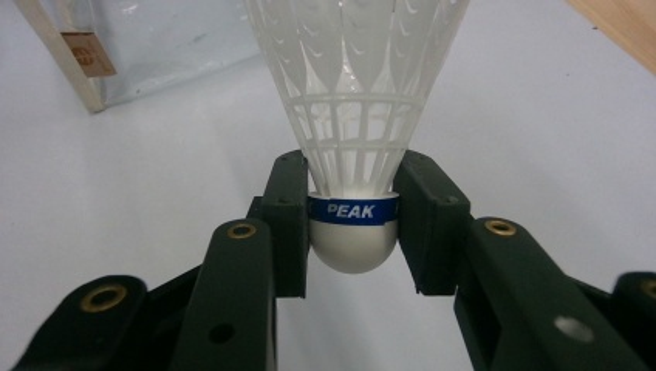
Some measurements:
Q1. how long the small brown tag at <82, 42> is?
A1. That's around 27 millimeters.

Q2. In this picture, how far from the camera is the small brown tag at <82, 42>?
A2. I'd say 196 millimeters.

